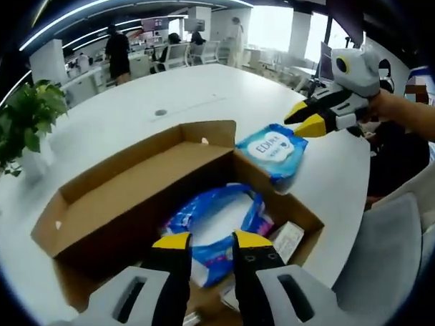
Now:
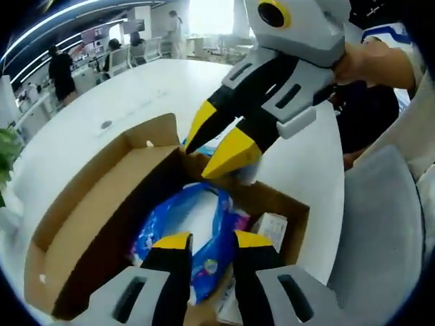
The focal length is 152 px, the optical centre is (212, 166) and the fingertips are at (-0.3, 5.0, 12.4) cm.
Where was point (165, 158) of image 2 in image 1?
[220, 156]
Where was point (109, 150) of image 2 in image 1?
[162, 137]
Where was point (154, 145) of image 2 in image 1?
[209, 143]
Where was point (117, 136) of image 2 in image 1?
[173, 127]
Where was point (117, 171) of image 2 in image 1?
[166, 157]
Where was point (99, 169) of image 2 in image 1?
[148, 151]
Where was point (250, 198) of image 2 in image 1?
[279, 207]
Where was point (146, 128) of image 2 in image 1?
[205, 126]
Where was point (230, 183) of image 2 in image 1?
[267, 189]
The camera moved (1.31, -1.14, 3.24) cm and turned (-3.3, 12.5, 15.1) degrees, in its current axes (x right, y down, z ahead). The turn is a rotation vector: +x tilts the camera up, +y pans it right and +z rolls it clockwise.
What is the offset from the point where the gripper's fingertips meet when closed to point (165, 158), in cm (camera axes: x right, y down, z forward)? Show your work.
In image 1: (220, 156)
Lens distortion: too large to triangulate
Depth by eye ≈ 15.0 cm
Right of the camera ≈ -4.8 cm
Down from the camera ≈ -0.8 cm
From the fingertips = (right, down, depth) - fingertips = (-4.8, -0.8, 15.0) - (-0.3, 5.0, 12.4) = (-4.5, -5.8, 2.6) cm
Between the fingers? no
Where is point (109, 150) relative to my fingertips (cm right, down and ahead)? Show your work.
In image 1: (162, 137)
Lens distortion: too large to triangulate
Depth by eye ≈ 22.2 cm
Right of the camera ≈ -18.2 cm
Down from the camera ≈ -2.8 cm
From the fingertips = (right, down, depth) - fingertips = (-18.2, -2.8, 22.2) - (-0.3, 5.0, 12.4) = (-17.9, -7.8, 9.8) cm
Between the fingers? no
